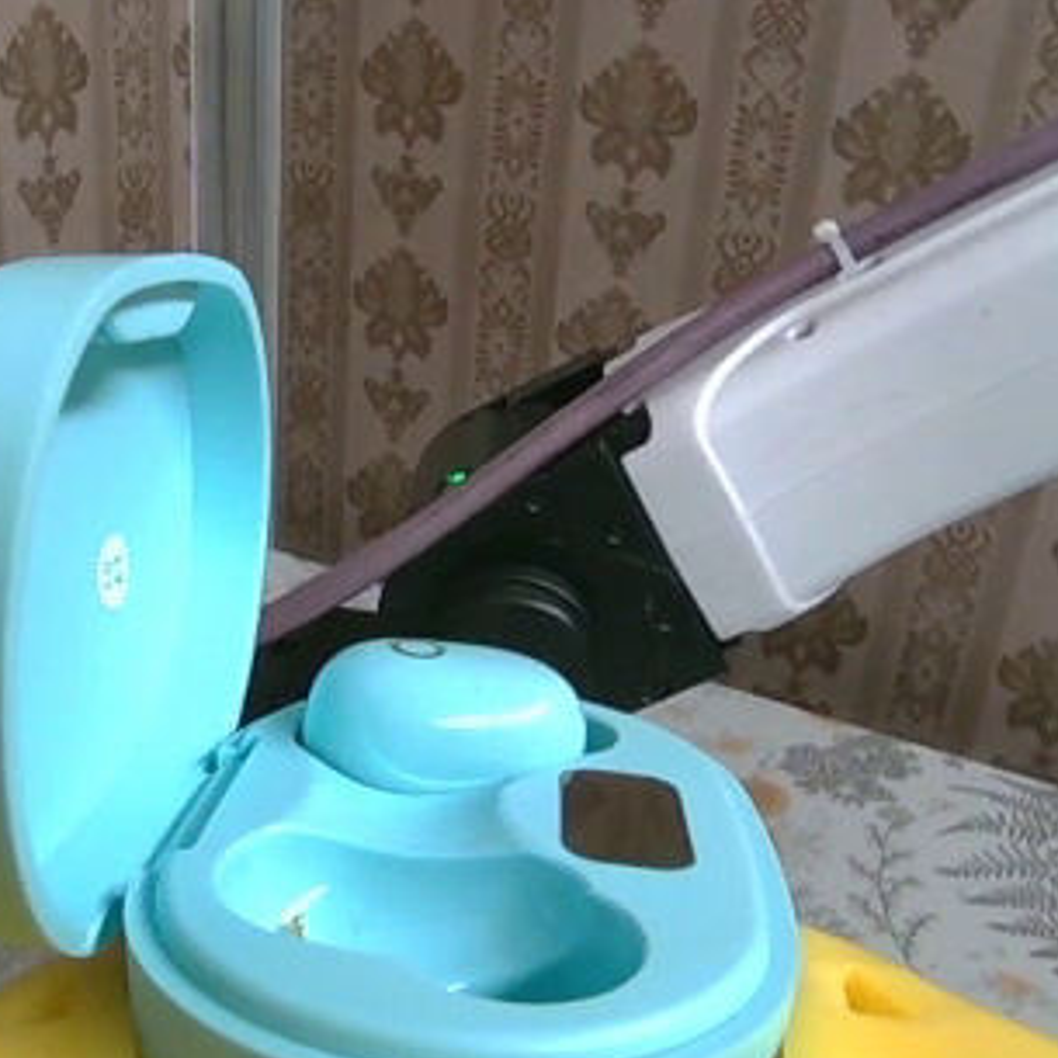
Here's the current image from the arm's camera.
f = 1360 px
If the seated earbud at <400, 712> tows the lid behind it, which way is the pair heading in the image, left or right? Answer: right
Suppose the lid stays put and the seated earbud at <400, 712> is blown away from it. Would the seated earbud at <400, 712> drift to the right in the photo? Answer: yes
